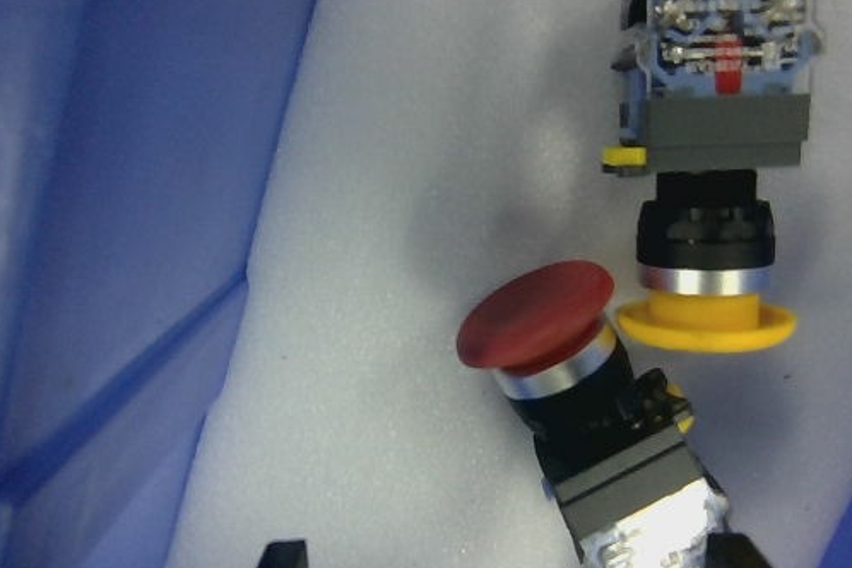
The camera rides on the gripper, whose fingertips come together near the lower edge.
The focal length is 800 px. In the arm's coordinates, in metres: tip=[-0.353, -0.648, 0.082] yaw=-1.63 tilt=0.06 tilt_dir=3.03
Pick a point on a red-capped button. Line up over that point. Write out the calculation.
Red-capped button: pixel (541, 317)
Where the gripper would land: (490, 462)
Offset right in the picture ≈ 0.011 m
Offset up in the picture ≈ 0.046 m
Picture right, in the arm's axes = (cos(yaw), sin(yaw)) = (cos(-1.63), sin(-1.63)) = (-0.059, -0.998)
Picture up, in the arm's axes = (-sin(yaw), cos(yaw)) = (0.998, -0.059)
Move = offset right · picture right + offset up · picture up = 0.011 · (-0.059, -0.998) + 0.046 · (0.998, -0.059) = (0.045, -0.014) m
Target = tip + move = (-0.353, -0.648) + (0.045, -0.014) = (-0.308, -0.662) m
Length of the move = √(0.045² + (-0.014)²) = 0.047 m
Lined up already (within 0.02 m)? 0.047 ≥ 0.02, so no
